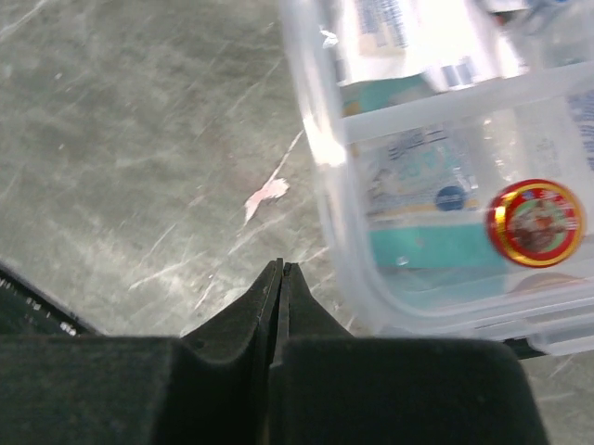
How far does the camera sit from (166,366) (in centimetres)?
3.2

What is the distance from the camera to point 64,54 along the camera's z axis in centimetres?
24.9

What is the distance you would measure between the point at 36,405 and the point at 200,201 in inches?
8.44

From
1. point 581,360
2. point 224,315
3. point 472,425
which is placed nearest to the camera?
point 472,425

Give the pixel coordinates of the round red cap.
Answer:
(536, 222)

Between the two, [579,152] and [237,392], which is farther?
[579,152]

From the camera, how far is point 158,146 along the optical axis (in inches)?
9.54

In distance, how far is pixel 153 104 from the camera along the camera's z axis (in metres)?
0.243

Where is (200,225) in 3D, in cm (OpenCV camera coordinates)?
(-5.8, 0.2, 23.9)

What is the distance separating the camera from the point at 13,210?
0.824 feet

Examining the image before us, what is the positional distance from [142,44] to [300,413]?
0.265 m

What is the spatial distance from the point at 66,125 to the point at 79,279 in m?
0.096

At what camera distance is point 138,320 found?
242mm

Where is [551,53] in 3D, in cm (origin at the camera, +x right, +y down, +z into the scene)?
(14.5, -9.6, 22.6)

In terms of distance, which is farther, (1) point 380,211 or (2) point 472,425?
(1) point 380,211

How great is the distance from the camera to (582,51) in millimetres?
223

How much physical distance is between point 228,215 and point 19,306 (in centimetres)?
14.3

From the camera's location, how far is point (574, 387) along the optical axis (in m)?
0.218
